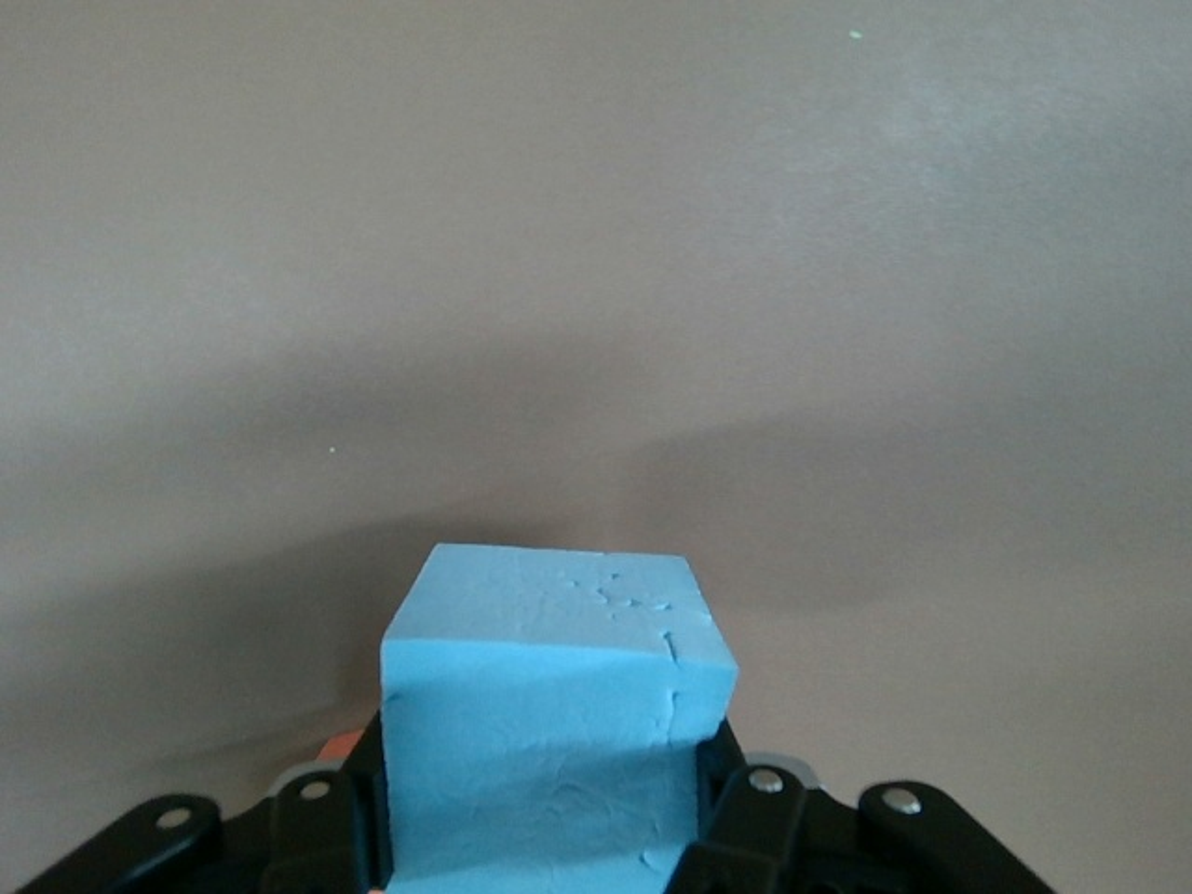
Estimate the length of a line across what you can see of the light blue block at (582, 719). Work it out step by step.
Physical size: about 5.7 cm
Edge pixels: (382, 719), (719, 719)
Size in the image = 719 - 382 = 337 px
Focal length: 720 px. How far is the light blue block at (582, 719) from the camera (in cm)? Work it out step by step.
Distance = focal length * physical size / size in the image = 720 * 5.7 / 337 = 12.2 cm
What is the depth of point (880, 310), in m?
0.245
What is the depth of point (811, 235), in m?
0.240
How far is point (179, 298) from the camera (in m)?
0.253
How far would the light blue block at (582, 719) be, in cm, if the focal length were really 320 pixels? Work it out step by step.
Distance = focal length * physical size / size in the image = 320 * 5.7 / 337 = 5.4 cm
